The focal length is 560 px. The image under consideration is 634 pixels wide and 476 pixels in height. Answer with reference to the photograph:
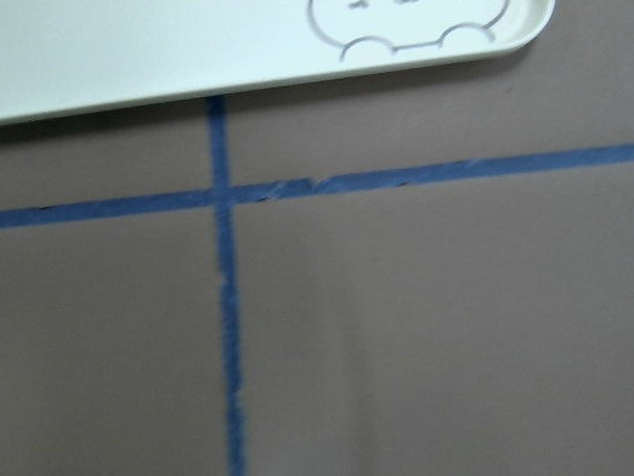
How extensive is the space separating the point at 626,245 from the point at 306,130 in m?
0.179

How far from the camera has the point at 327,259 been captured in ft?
0.967

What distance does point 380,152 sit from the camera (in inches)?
12.03

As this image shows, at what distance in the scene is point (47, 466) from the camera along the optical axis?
27.4cm

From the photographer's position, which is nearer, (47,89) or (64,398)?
(64,398)

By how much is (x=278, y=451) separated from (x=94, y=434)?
0.307 ft

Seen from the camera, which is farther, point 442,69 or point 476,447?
point 442,69

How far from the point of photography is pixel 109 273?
292 mm

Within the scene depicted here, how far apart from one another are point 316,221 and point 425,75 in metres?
0.102

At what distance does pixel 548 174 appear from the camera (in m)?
0.305

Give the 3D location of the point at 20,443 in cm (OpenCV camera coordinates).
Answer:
(-15.0, 10.4, 27.6)

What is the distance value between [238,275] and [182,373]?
0.058 m

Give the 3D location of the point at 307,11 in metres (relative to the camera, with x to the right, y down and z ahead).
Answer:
(-0.005, -0.127, 0.319)

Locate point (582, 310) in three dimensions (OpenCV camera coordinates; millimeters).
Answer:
(136, 37, 292)

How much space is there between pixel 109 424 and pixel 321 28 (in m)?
0.240

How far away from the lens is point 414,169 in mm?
304

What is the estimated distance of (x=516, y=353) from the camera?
0.287 metres

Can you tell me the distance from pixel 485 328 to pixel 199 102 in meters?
0.195

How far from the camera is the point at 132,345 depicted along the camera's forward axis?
0.286 meters

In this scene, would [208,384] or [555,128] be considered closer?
[208,384]

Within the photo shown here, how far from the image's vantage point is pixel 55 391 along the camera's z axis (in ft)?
0.922
